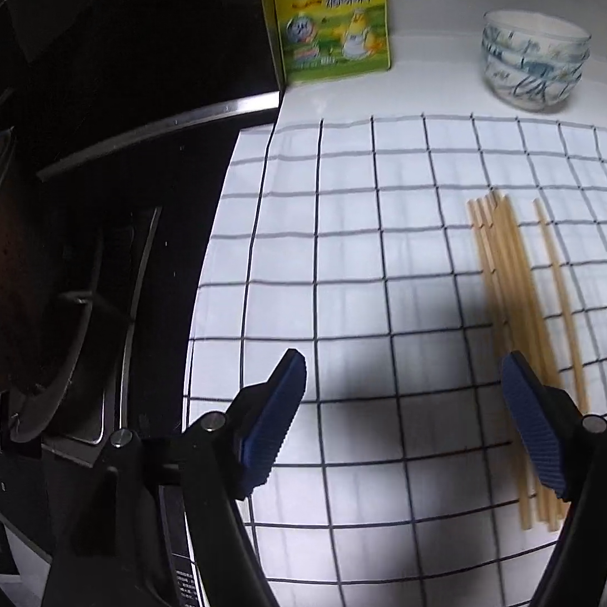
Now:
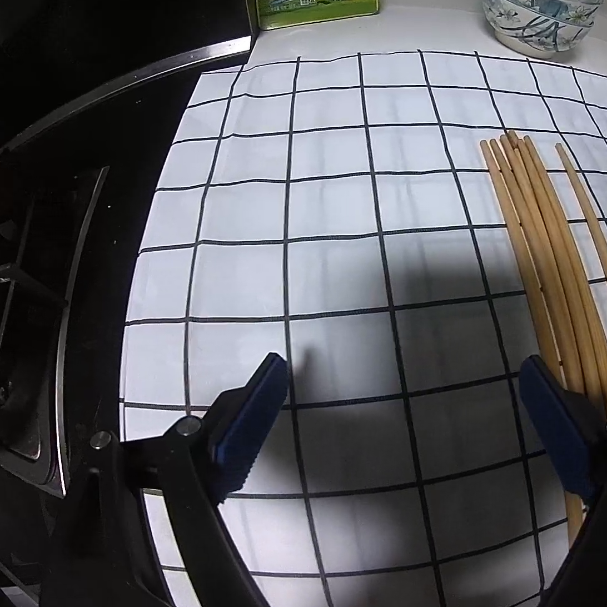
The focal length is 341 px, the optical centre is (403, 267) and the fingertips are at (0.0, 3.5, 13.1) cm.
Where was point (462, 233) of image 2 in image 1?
[447, 279]
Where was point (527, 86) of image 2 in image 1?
[514, 145]
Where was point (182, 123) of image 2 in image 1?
[227, 178]
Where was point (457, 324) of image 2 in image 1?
[438, 348]
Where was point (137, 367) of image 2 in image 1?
[200, 371]
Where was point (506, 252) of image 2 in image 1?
[480, 294]
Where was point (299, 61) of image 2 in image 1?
[322, 125]
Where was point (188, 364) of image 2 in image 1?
[243, 370]
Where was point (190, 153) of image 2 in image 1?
[236, 207]
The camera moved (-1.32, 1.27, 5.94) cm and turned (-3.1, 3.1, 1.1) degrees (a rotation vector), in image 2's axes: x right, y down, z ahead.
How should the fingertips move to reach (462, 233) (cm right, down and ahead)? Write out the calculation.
Same point in image 1: (447, 279)
Lens distortion: small
Corrected for the turn = (447, 279) rotated by (3.1, -3.1, -1.1) degrees = (428, 260)
Disparity in x = 428 − 462 = -34 px
Pixels from centre = 428 − 403 = 25 px
Depth = (focal length × move right − pixels from centre × move ahead) / disparity = (341 × (-1.32) − 25 × 5.94) / (-34) = (-450.12 − 148.5) / (-34) = -598.62 / (-34) = 17.6 cm
Right of the camera = (x − centre x) × depth / focal length = (462 − 403) × 17.6 / 341 = 3.0 cm
Down from the camera = (y − centre y) × depth / focal length = (233 − 267) × 17.6 / 341 = -1.8 cm
Offset = (right, down, depth) − fingertips = (3.0, -1.8, 17.6) − (0.0, 3.5, 13.1) = (3.0, -5.3, 4.5) cm
Is that point where the fingertips would close? no
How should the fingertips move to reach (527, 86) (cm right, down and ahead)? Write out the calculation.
Same point in image 1: (514, 145)
Lens distortion: too large to triangulate
Depth by eye ≈ 23.2 cm
Right of the camera ≈ 9.9 cm
Down from the camera ≈ -14.5 cm
Offset = (right, down, depth) − fingertips = (9.9, -14.5, 23.2) − (0.0, 3.5, 13.1) = (9.9, -18.0, 10.1) cm
Is that point where the fingertips would close? no
